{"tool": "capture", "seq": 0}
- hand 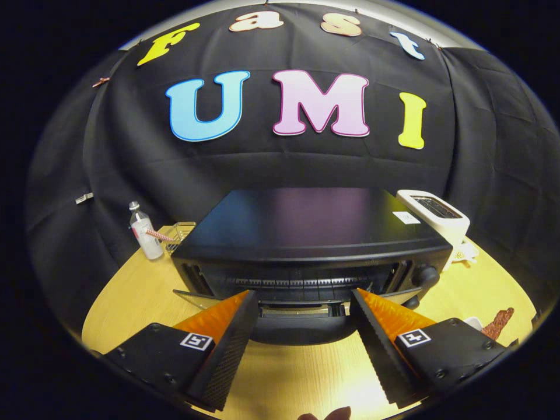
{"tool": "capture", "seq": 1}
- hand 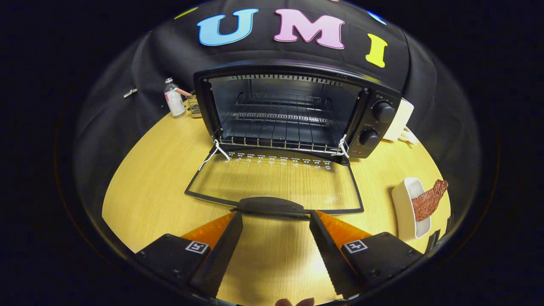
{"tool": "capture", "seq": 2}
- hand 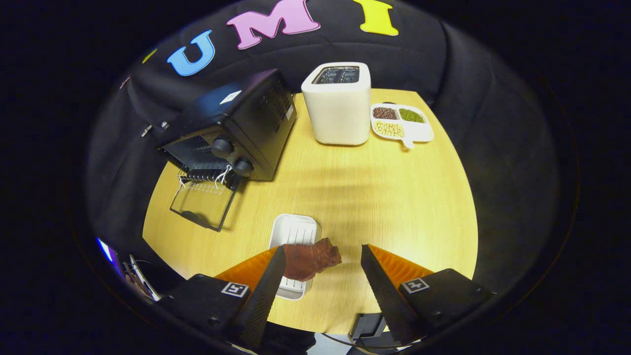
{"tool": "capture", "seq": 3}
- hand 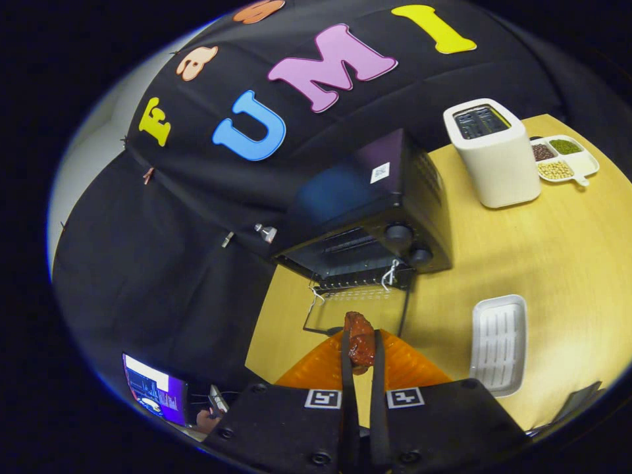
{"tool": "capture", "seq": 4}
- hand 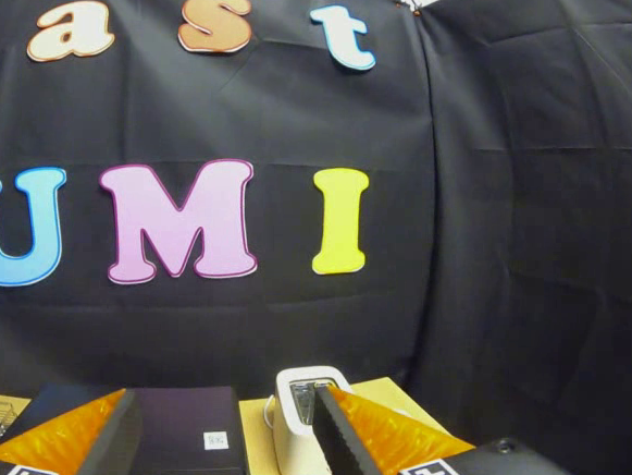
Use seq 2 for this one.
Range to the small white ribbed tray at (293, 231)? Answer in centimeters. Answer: 26.9 centimetres
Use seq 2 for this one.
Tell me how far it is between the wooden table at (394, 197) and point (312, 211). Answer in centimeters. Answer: 14.8 centimetres
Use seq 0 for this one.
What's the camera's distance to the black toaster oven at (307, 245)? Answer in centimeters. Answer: 18.7 centimetres
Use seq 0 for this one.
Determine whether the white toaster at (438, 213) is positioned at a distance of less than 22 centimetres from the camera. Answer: Nope
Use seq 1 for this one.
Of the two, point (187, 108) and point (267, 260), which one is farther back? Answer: Point (187, 108)
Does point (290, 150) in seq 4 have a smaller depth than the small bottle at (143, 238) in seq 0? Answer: Nope
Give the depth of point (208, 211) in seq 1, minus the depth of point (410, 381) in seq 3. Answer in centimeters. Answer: 13.2 centimetres
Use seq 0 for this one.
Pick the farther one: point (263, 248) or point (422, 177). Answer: Point (422, 177)
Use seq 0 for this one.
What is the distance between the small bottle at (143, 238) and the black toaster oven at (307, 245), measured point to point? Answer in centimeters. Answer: 43.5 centimetres
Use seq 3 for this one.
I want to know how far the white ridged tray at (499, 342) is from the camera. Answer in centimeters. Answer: 17.4 centimetres
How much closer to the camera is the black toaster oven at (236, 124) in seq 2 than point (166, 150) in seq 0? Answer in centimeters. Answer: 42.1 centimetres
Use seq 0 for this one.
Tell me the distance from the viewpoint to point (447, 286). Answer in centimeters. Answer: 25.6 centimetres
